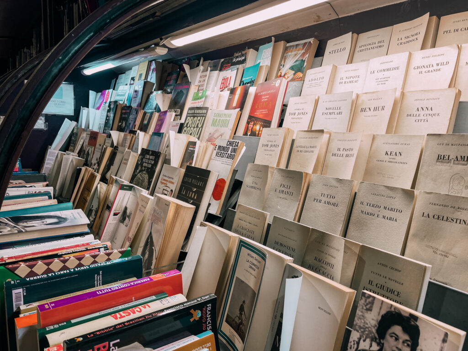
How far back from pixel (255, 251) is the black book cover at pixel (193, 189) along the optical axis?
10.7 inches.
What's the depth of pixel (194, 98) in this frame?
56.6 inches.
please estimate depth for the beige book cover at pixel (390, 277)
20.6 inches.
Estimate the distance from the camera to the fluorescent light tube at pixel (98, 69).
91.2 inches.
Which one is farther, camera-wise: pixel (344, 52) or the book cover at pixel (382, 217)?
Pixel (344, 52).
